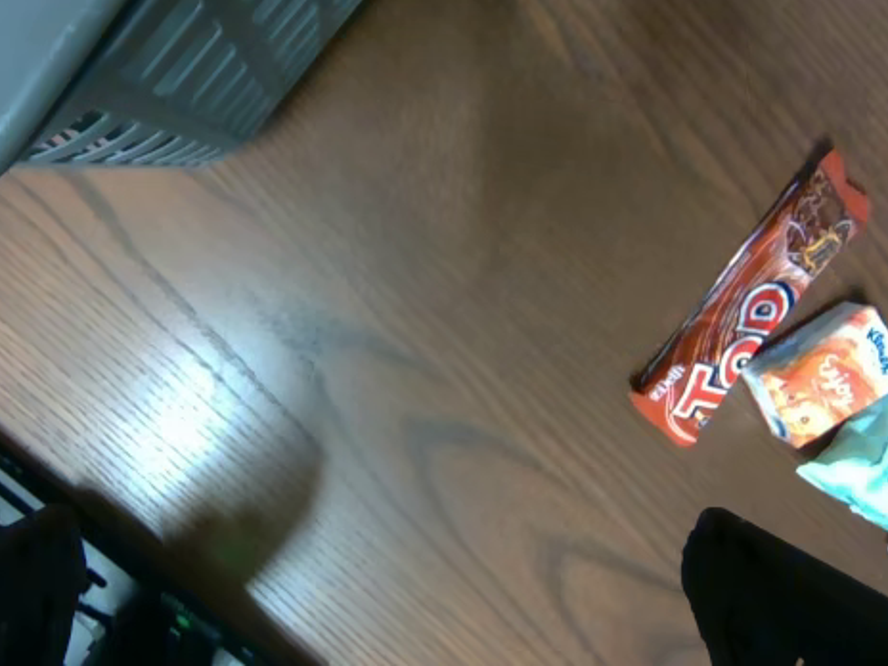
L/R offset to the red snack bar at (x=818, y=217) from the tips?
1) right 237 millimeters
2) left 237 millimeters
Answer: 1
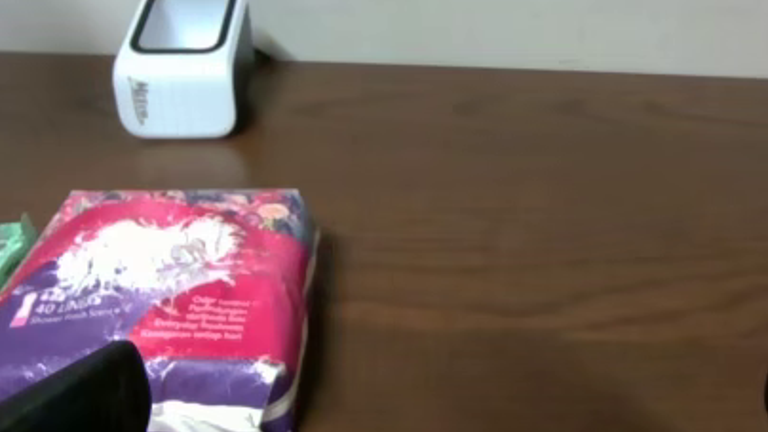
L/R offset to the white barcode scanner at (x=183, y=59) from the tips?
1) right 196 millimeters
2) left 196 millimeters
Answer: 2
